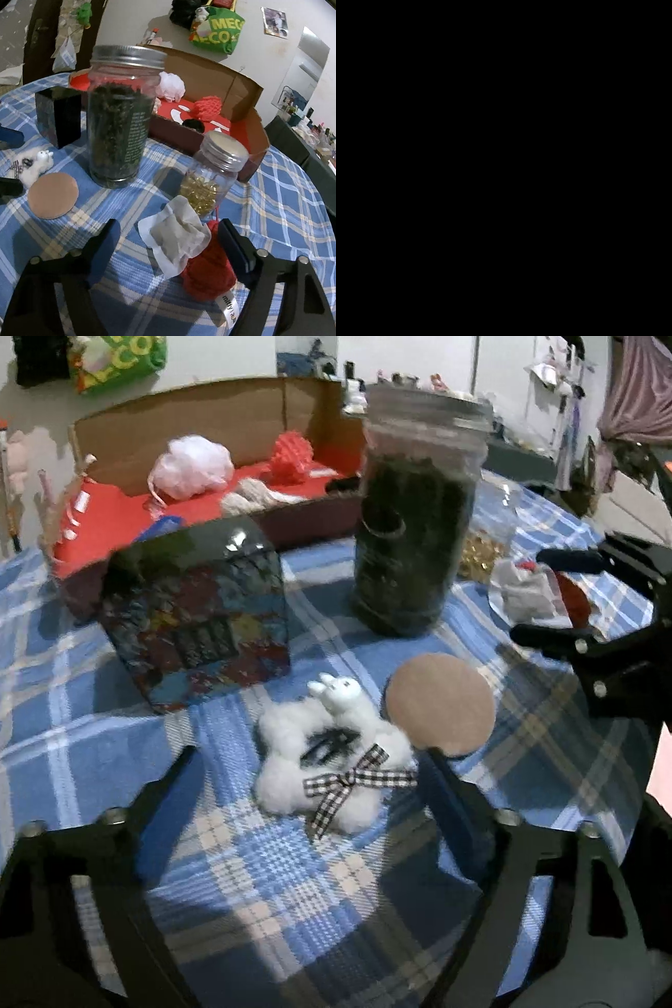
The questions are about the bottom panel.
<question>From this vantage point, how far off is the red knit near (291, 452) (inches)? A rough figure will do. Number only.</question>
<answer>12</answer>
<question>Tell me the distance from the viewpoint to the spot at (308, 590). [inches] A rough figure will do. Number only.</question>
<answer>8</answer>
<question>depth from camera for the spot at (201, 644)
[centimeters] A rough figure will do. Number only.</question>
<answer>11</answer>
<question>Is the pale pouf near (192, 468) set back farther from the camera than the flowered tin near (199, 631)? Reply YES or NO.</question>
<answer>YES</answer>
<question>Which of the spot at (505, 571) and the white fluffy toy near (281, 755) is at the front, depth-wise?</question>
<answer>white fluffy toy near (281, 755)</answer>
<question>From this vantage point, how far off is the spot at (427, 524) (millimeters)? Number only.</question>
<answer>123</answer>
